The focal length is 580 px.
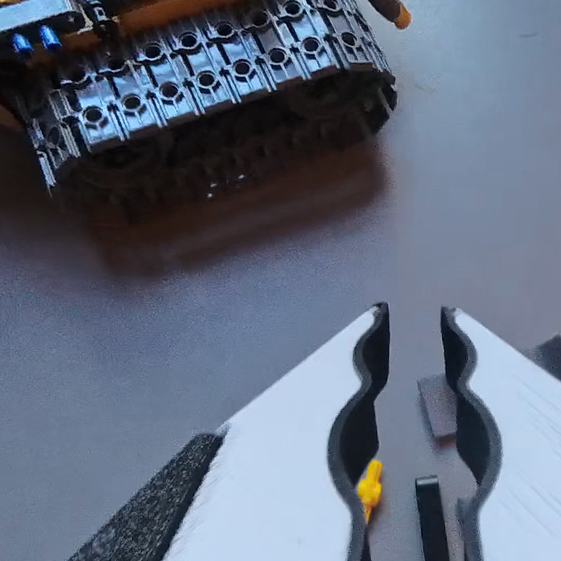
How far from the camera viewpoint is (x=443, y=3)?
0.911ft

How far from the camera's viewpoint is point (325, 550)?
0.071 m

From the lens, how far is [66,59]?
0.220 m

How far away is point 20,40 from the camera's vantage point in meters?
0.213

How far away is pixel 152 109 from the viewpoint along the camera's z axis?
21.1cm
